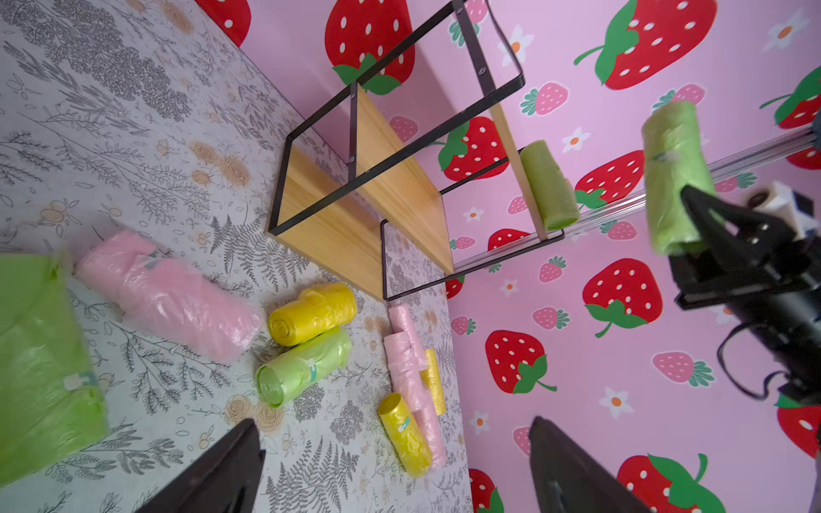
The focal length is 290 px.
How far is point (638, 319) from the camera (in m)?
0.700
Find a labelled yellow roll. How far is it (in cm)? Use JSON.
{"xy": [431, 378], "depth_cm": 61.1}
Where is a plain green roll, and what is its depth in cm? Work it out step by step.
Position in the image: (551, 187)
Edge pixels: (535, 141), (565, 227)
Size in pixels = √((565 − 535)² + (227 − 141)²) = 91 px
True size ≈ 13.7 cm
Depth = focal length × true size / size in pixels = 290 × 13.7 / 91 = 43.7 cm
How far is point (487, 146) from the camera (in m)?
0.698
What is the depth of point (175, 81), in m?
0.378
